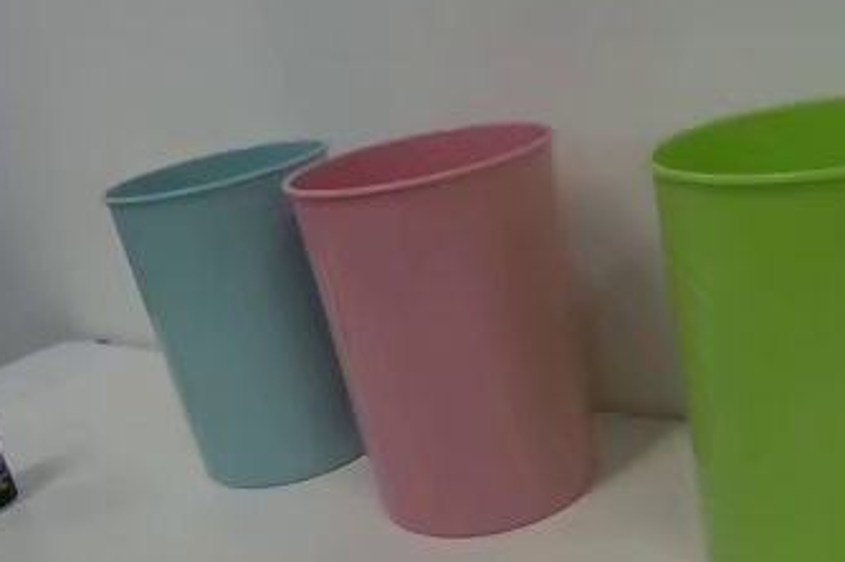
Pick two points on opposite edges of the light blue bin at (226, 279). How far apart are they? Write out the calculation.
True span ≈ 26.8 cm
Opposite edges: (212, 156), (278, 484)
Span in pixels = √((278 − 212)² + (484 − 156)²) = 335 px
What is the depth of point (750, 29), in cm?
52.8
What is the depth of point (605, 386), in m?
0.726
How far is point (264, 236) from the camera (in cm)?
64.1
